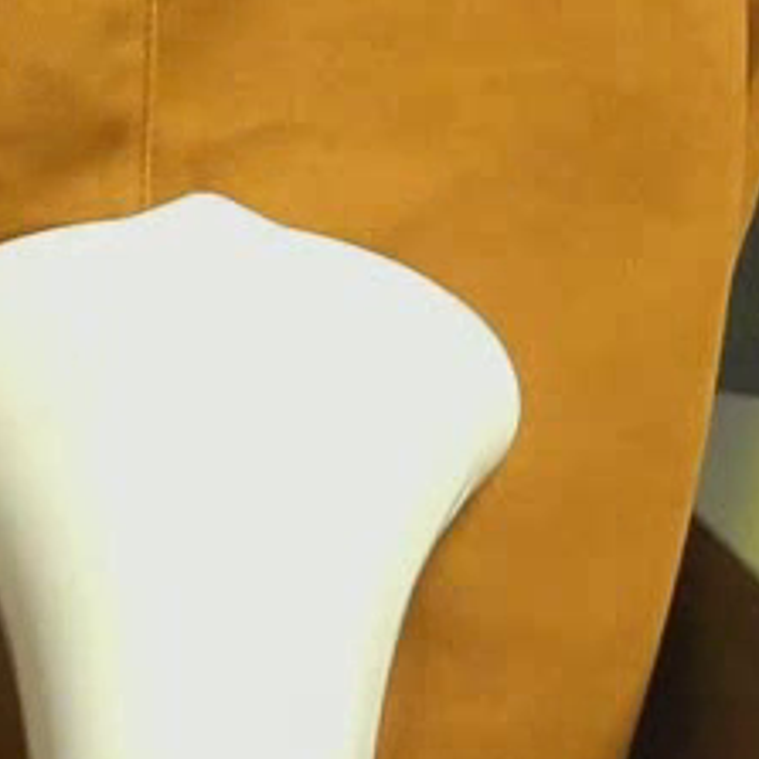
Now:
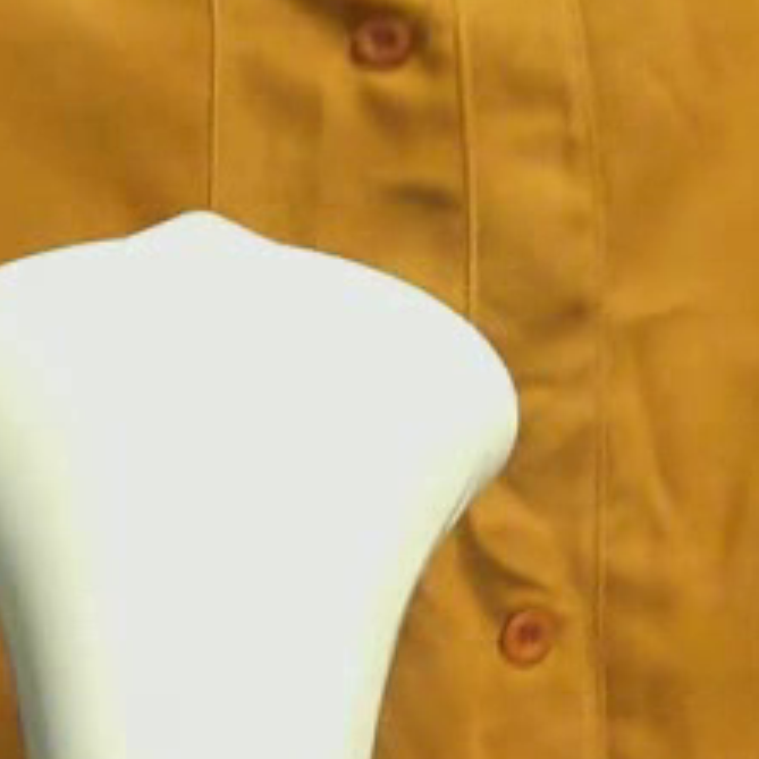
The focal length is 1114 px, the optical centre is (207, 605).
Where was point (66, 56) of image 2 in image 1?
out of view
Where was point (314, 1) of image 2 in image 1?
out of view
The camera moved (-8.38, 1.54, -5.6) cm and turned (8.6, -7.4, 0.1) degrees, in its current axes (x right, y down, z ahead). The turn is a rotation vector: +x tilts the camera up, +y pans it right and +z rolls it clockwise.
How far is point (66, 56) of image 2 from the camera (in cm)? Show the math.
In image 1: out of view, so can't triangulate
Estimated depth ≈ 25.1 cm
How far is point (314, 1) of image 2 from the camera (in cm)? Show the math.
In image 1: out of view, so can't triangulate
Estimated depth ≈ 24.3 cm
